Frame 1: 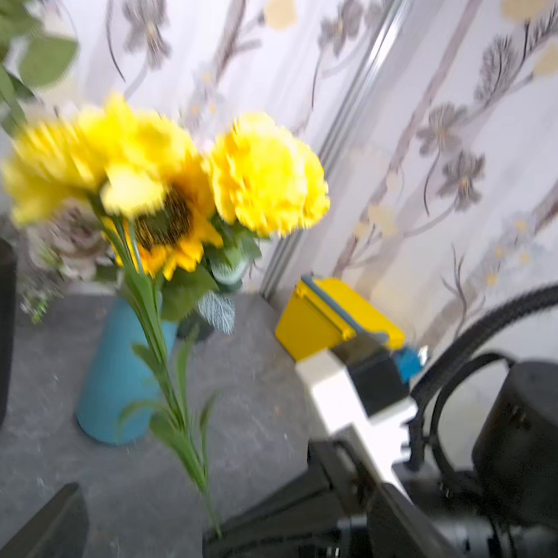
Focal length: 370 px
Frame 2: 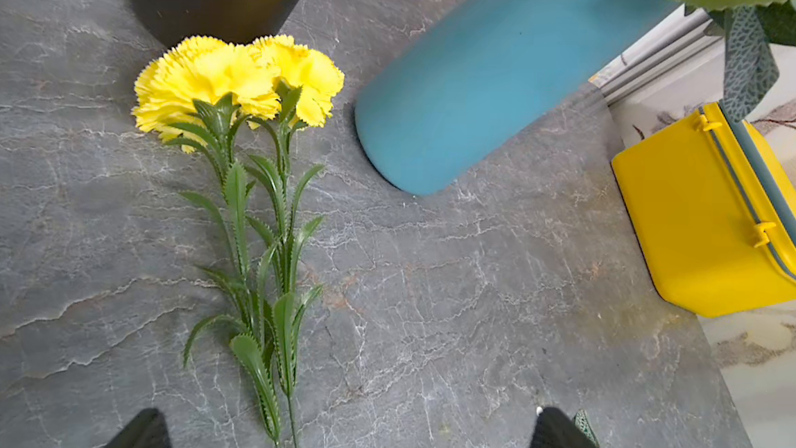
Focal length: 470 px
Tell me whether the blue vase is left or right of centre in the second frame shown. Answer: right
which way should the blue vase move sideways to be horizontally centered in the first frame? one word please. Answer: right
